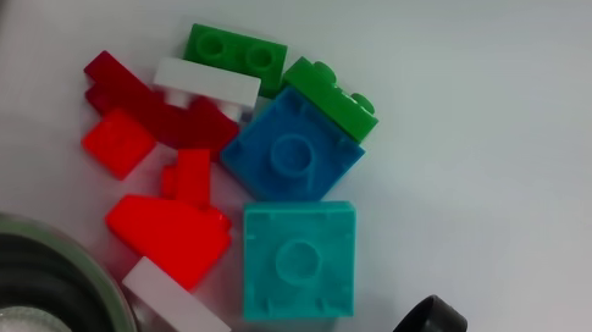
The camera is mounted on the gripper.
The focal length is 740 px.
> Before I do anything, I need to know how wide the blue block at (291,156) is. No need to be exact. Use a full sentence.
Width-wise, the blue block at (291,156) comes in at 3 centimetres.
